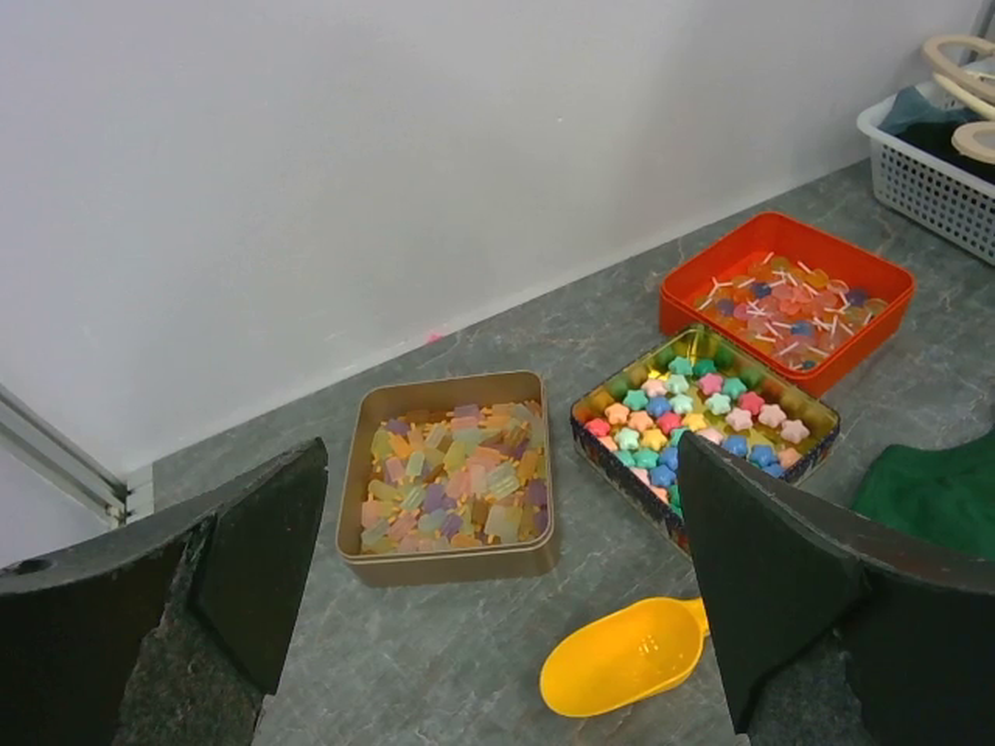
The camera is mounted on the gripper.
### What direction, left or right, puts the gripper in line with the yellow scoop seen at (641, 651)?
The answer is right.

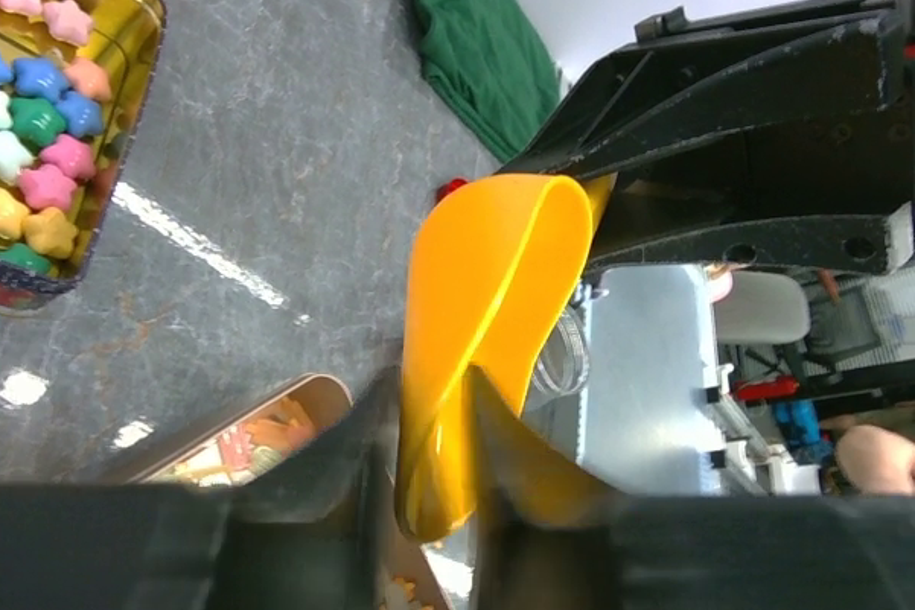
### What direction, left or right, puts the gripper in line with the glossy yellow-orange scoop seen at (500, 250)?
The answer is right.

